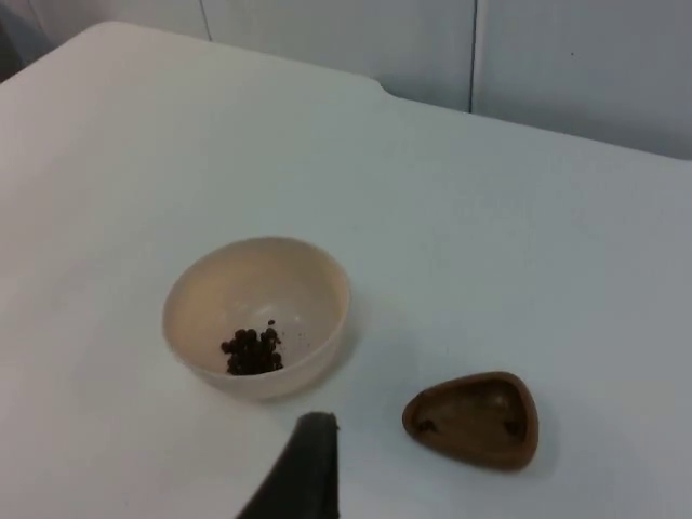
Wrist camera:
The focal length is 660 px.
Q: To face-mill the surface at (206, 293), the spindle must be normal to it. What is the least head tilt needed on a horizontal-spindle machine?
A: about 18 deg
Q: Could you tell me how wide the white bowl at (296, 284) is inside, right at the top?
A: about 13.7 cm
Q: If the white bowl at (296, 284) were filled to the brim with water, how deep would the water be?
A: about 6.5 cm
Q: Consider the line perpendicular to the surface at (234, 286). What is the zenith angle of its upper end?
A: about 70 deg
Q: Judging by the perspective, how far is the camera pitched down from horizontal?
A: about 45 deg
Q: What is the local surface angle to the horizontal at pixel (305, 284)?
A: about 73 deg
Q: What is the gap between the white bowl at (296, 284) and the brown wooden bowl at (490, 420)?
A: about 6.0 cm
